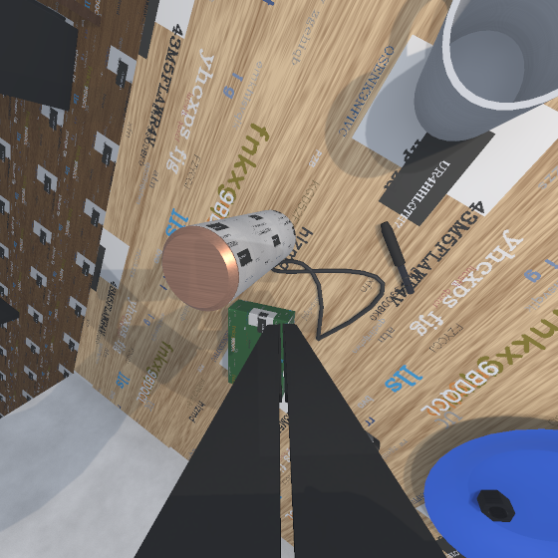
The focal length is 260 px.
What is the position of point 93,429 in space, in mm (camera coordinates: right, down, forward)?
(-322, 262, 447)

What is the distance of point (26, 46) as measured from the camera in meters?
1.094

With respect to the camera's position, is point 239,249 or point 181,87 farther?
point 181,87

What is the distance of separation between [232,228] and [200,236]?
2.5cm

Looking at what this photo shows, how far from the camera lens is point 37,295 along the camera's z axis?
198.2 cm

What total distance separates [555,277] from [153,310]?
42.7cm

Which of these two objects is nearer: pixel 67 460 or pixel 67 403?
pixel 67 460

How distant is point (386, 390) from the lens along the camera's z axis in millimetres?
284

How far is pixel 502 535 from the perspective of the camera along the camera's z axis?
28.7cm

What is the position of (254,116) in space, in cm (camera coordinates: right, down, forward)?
(-2.3, -15.1, 23.9)

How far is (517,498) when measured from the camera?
27.1 cm

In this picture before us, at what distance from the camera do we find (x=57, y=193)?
1.581 m

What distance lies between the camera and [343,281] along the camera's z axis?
0.858 ft

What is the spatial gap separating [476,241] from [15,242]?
2656 millimetres

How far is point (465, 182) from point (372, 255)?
0.296 feet

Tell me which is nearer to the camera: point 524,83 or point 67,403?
point 524,83

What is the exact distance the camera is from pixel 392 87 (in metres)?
0.201
